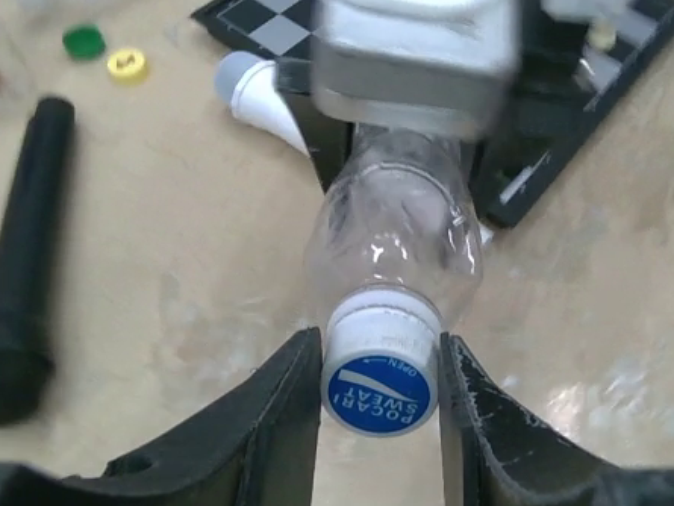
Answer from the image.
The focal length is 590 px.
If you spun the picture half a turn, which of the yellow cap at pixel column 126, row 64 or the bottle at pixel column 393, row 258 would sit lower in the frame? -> The yellow cap
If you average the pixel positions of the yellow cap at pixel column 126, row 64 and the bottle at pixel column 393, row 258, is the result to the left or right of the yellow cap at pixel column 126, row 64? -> Right
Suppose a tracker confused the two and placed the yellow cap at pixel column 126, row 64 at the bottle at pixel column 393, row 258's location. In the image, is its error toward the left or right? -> Right
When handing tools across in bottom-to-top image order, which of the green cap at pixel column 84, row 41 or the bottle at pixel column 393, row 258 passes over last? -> The green cap
